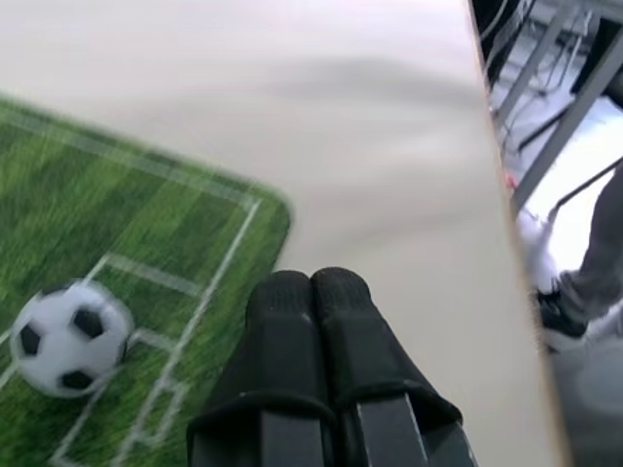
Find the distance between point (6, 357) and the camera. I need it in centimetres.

12.1 centimetres.

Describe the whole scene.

A pale tabletop fills most of the view, with a green mat marked with white lines like a sports pitch on the left. Two black gripper fingers reach in from the bottom. Past the table's edge on the right, part of a person's leg and a dark shoe can be seen near the floor.

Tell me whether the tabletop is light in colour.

Yes, it is light.

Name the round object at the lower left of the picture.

A soccer ball

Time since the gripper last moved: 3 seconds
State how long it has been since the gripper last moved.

3 seconds

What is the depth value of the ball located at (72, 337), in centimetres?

11.1 centimetres.

